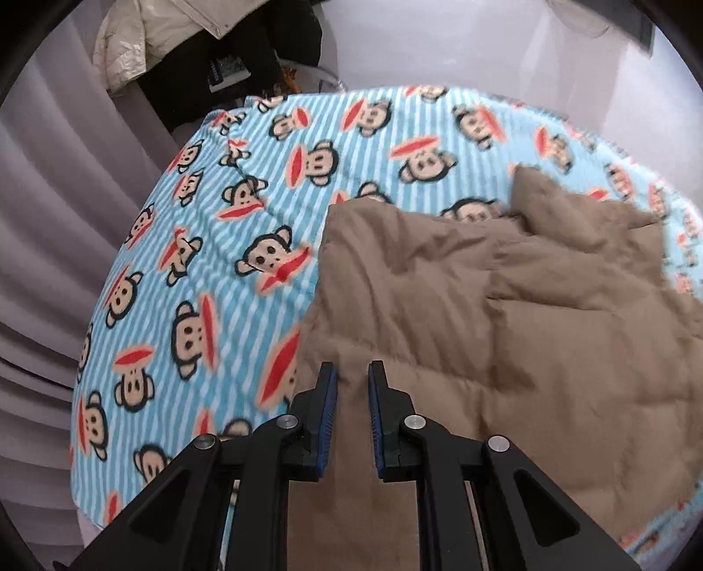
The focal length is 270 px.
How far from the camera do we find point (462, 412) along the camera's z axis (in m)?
0.14

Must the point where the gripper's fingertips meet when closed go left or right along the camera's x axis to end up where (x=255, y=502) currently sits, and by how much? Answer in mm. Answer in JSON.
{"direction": "left", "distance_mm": 22}

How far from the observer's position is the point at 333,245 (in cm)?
17.4

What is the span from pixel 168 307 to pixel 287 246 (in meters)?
0.15

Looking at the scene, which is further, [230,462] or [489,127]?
[489,127]

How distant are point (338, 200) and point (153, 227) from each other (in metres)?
0.28

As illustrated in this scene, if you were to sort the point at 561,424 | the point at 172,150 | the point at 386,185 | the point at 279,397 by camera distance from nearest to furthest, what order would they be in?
the point at 561,424
the point at 279,397
the point at 386,185
the point at 172,150

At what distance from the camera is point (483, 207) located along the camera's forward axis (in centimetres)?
25.4

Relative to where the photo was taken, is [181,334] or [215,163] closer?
[181,334]

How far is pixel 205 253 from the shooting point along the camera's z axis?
271 millimetres

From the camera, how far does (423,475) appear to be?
2.31 inches

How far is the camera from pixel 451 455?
0.06 metres

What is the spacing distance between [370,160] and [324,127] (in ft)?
0.35

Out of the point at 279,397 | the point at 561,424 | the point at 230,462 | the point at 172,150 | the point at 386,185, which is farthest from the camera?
the point at 172,150

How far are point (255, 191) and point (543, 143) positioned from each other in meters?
0.42

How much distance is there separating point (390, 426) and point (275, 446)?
36 mm

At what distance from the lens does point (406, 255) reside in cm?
17.4

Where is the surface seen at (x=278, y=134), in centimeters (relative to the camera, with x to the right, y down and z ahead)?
(-11.3, -24.5, 33.8)

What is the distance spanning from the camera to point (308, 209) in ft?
0.93

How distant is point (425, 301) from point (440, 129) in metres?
0.28

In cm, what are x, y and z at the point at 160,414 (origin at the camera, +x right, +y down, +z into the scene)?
(-19.8, 11.9, 20.2)

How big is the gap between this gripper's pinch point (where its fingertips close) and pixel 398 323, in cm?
4.2

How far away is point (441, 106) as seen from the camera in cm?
30.5

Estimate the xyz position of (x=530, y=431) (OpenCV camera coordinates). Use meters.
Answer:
(0.114, 0.086, 0.128)

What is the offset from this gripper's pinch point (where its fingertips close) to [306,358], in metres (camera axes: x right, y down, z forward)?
(-0.027, 0.000, 0.018)

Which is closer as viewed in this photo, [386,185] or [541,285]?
[541,285]

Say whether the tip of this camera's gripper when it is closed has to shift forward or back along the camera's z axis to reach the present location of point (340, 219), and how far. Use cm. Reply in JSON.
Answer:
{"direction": "forward", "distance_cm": 5.2}
